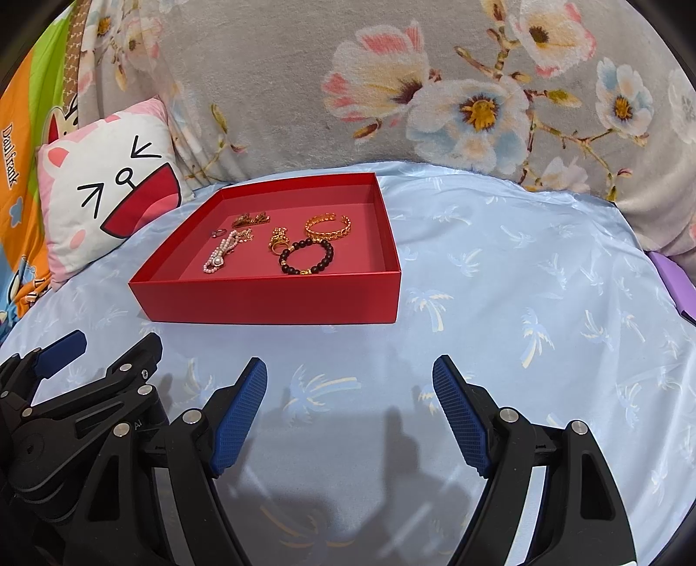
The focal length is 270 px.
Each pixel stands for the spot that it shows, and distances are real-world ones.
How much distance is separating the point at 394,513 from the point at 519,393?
0.372 feet

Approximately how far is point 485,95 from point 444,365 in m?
0.438

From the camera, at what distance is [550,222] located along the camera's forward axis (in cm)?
30.3

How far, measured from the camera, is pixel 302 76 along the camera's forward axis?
0.340 meters

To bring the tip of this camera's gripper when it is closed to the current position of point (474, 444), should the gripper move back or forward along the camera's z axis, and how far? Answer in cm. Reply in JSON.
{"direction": "back", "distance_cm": 6.2}

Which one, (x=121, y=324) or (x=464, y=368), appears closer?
(x=464, y=368)

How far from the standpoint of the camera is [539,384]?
0.150m

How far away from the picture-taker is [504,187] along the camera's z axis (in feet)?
1.255

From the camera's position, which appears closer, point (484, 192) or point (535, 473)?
point (535, 473)

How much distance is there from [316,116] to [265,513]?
0.520 m

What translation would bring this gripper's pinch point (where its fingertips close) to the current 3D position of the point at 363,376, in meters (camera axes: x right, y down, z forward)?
(0.008, 0.019, 0.044)

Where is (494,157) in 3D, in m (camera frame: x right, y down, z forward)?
(0.260, -0.244, 0.390)

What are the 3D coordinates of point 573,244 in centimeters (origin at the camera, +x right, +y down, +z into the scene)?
(29.6, -6.4, 26.0)

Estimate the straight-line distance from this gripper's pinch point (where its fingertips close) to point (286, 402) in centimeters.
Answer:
6.1

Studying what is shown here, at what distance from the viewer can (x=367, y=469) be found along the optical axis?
12.3 centimetres

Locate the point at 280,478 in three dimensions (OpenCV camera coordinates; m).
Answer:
(-0.038, 0.101, 0.118)

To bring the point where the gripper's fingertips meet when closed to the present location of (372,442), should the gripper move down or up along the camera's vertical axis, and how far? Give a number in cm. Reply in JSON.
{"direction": "down", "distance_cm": 4.8}

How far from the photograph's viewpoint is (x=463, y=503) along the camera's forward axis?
0.329 ft

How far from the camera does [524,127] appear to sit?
32.3cm

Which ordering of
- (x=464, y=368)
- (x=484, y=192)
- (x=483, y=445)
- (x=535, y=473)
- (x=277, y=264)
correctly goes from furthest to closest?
(x=484, y=192), (x=277, y=264), (x=464, y=368), (x=535, y=473), (x=483, y=445)

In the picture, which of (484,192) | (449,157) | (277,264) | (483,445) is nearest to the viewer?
(483,445)

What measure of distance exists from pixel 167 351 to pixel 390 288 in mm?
192

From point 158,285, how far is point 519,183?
575mm

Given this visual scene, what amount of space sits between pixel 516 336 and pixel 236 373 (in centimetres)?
21.8

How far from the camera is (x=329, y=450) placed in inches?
5.23

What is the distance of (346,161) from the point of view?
18.18 inches

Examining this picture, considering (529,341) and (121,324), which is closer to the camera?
(529,341)
